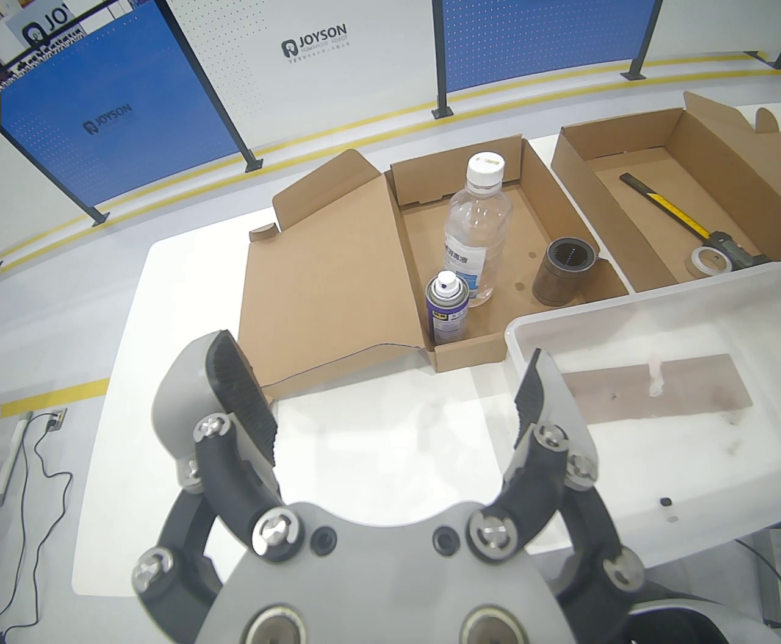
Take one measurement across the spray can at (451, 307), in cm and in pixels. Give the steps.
Real size ≈ 4.1 cm
Edge pixels: (427, 307), (468, 307)
Size in the image = 468 - 427 = 41 px
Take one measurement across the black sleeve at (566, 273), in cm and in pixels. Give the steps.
Real size ≈ 4.7 cm
Edge pixels: (541, 263), (582, 280)
Size in the image = sqrt((582 - 541)^2 + (280 - 263)^2) = 44 px
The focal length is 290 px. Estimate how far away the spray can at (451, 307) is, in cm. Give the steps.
Depth = focal length * real size / size in the image = 290 * 4.1 / 41 = 29.0 cm
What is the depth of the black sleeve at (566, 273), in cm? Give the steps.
Depth = focal length * real size / size in the image = 290 * 4.7 / 44 = 31.0 cm
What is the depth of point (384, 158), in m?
2.006
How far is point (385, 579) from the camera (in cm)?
5.3
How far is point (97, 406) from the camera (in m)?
1.430
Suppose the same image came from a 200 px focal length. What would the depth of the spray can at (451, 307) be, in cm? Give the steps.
Depth = focal length * real size / size in the image = 200 * 4.1 / 41 = 20.0 cm
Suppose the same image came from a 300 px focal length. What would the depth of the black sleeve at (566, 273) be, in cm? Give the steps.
Depth = focal length * real size / size in the image = 300 * 4.7 / 44 = 32.0 cm
